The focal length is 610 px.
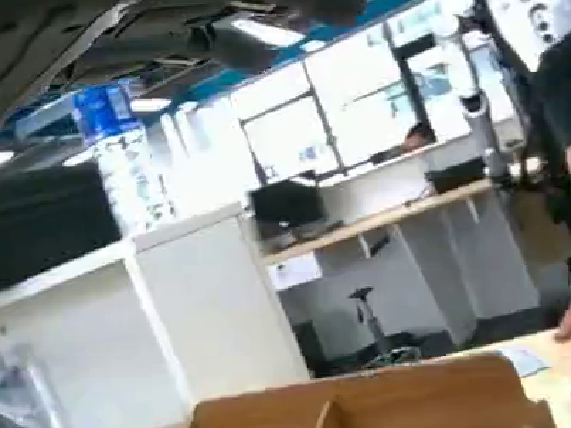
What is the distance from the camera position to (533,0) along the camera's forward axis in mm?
1693

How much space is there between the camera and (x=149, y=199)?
0.672m

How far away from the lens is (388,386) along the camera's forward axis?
0.923ft

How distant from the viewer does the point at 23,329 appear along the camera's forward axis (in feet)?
2.971

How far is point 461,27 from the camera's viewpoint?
185.7cm

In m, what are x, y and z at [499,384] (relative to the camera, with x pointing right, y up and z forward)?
(0.091, -0.073, 0.250)

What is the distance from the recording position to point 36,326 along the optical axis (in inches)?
35.15

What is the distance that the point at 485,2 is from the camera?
5.762ft

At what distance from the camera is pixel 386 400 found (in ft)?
0.931

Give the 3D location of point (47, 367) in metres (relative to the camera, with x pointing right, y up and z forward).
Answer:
(-0.333, -0.218, 0.901)

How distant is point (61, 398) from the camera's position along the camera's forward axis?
0.901 m
